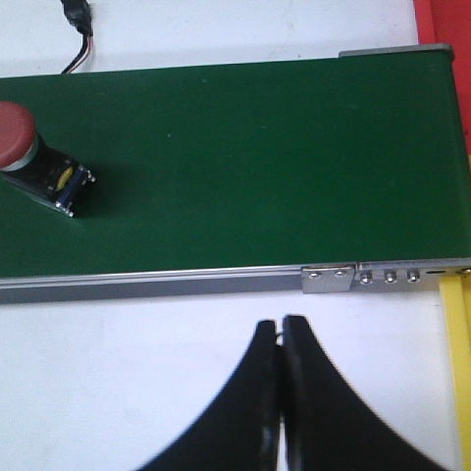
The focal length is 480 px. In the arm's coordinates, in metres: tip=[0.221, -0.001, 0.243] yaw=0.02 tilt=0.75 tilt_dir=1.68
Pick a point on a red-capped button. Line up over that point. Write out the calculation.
Red-capped button: at (2, 128)
Spot straight below the gripper: (318, 398)
Error right in the picture ≈ -0.146 m
Error up in the picture ≈ 0.123 m
Picture right, in the arm's axes = (cos(yaw), sin(yaw)) = (cos(0.02), sin(0.02)) = (1.000, 0.020)
Picture up, in the arm's axes = (-sin(yaw), cos(yaw)) = (-0.020, 1.000)
Move = error right · picture right + error up · picture up = -0.146 · (1.000, 0.020) + 0.123 · (-0.020, 1.000) = (-0.148, 0.120) m
New position = tip + move = (0.221, -0.001) + (-0.148, 0.120) = (0.073, 0.119) m
Length of the move = √((-0.148)² + 0.120²) = 0.191 m
Lined up before the move (within 0.02 m)? 0.191 ≥ 0.02, so no
